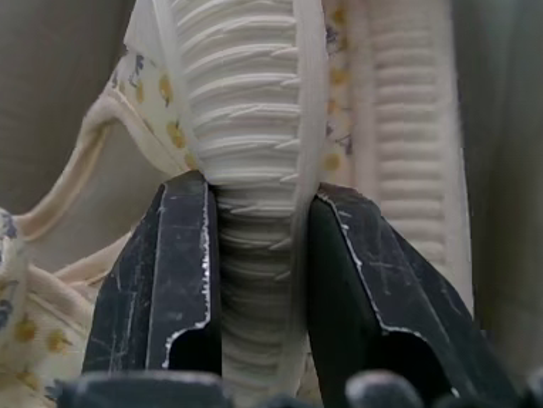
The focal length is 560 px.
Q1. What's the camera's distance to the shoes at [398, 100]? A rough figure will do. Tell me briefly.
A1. Estimated at 15 cm.

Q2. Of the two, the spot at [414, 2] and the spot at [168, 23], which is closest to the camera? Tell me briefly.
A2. The spot at [168, 23] is closest.

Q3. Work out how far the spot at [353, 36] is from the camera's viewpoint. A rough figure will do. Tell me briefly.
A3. Estimated at 16 cm.

